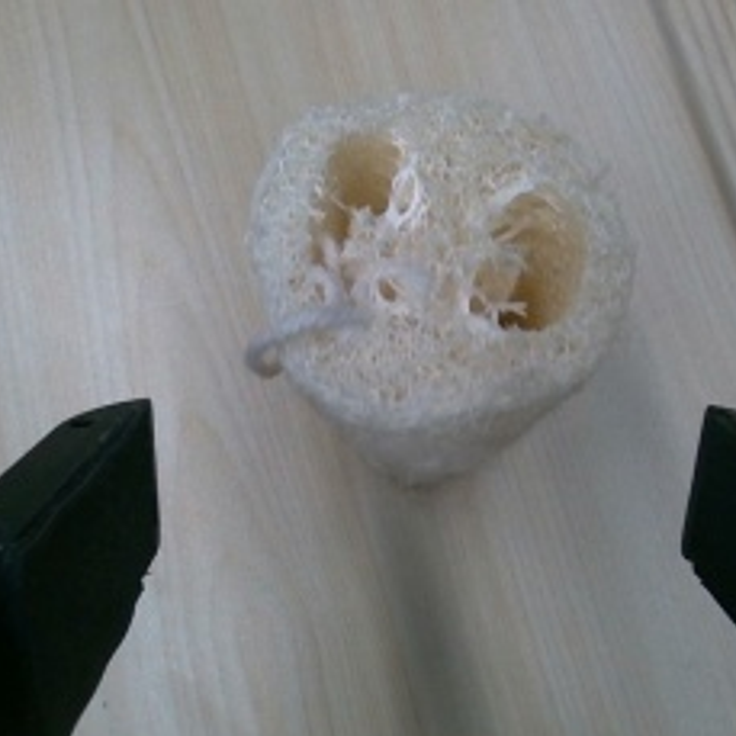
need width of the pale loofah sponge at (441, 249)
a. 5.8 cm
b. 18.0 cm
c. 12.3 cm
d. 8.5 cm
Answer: a
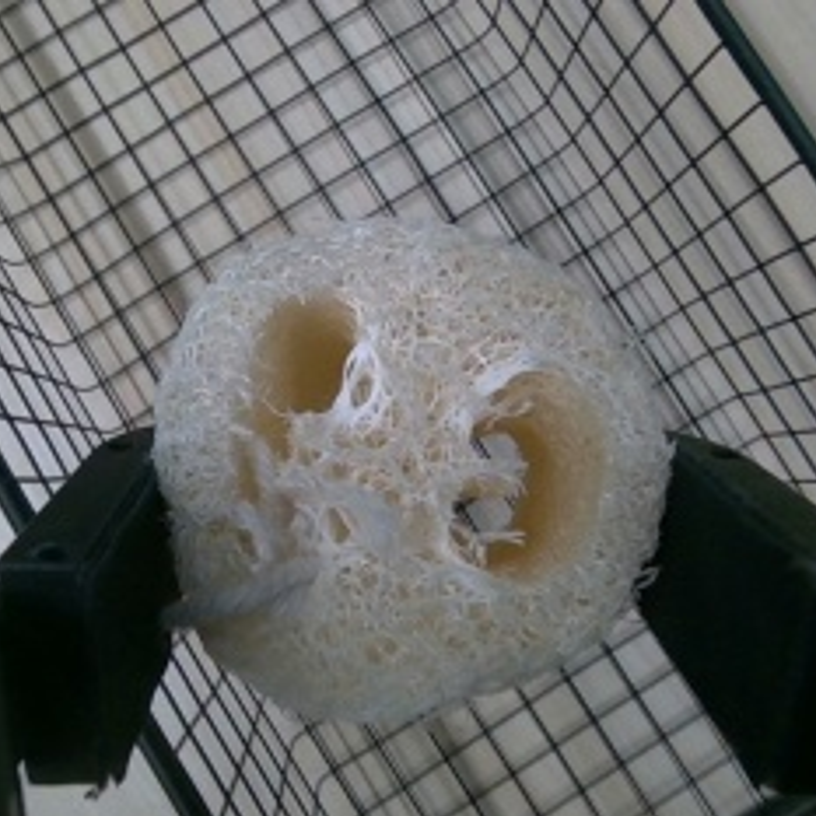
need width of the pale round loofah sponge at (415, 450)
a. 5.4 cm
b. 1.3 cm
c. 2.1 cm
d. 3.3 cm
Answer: a
